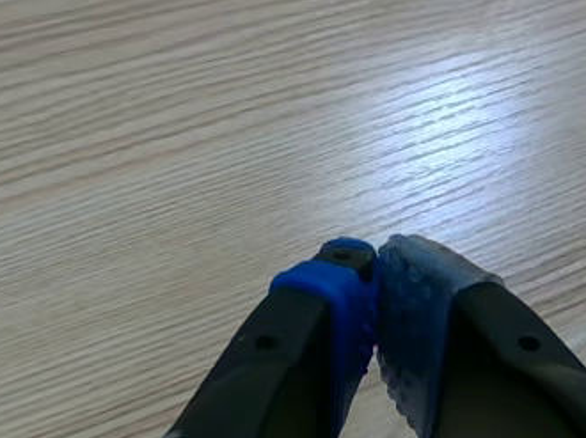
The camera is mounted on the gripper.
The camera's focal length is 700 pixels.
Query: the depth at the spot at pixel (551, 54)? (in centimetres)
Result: Approximately 22.8 centimetres.
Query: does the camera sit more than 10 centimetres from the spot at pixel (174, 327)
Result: yes
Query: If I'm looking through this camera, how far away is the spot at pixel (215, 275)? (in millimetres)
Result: Roughly 193 millimetres.
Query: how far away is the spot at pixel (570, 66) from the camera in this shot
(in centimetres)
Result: Its depth is about 22.5 centimetres.
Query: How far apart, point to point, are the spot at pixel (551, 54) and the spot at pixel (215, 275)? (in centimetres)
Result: Roughly 13.2 centimetres.
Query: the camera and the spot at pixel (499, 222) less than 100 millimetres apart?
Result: no
